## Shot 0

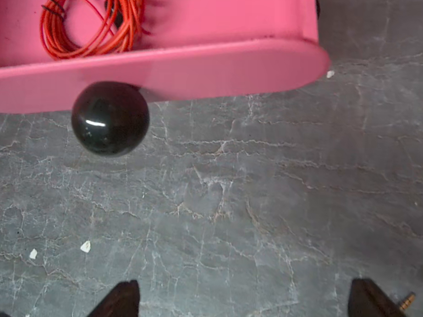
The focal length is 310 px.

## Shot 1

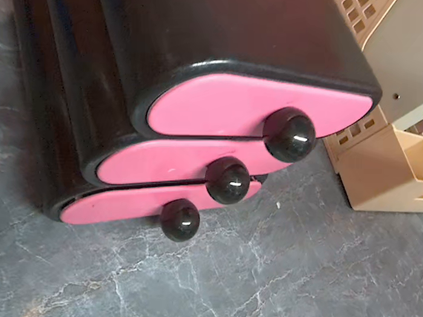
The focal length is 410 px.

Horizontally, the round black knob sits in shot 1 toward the right.
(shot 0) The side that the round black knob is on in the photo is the left.
